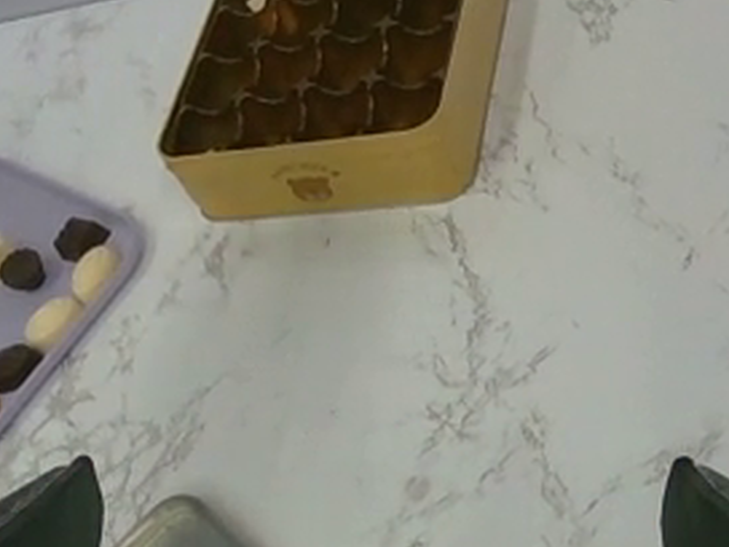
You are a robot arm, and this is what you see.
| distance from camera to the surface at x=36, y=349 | 635 millimeters |
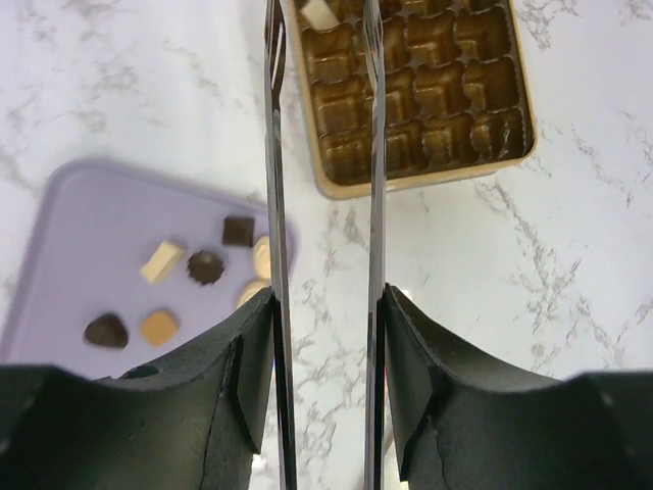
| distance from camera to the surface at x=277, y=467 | 360 millimeters |
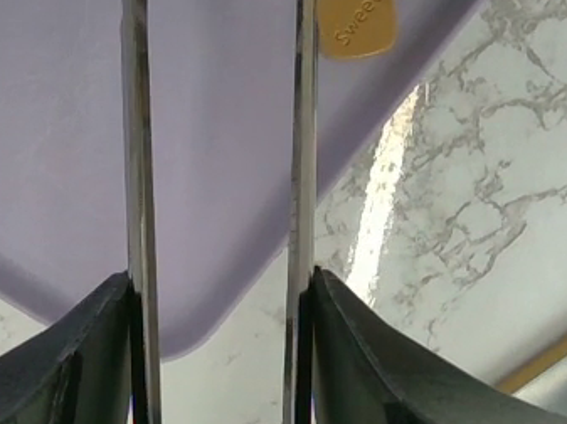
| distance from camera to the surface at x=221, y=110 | 230 millimeters |
